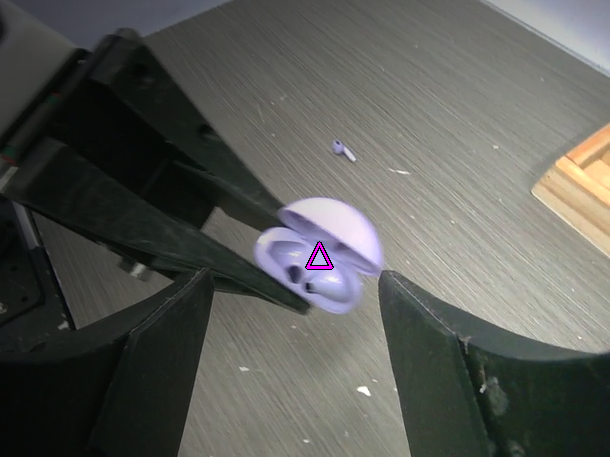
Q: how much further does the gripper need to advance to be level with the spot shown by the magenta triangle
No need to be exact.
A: approximately 0.01 metres
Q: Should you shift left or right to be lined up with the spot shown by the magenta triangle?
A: right
